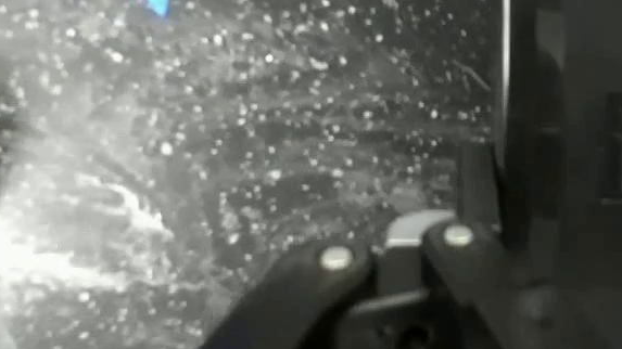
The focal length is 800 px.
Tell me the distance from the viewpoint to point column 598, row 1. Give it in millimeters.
148

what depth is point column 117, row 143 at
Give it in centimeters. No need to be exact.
19

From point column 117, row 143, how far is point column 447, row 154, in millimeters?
75

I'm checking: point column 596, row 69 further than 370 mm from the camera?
No

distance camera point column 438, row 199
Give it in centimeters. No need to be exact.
19

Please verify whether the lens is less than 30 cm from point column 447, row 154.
Yes

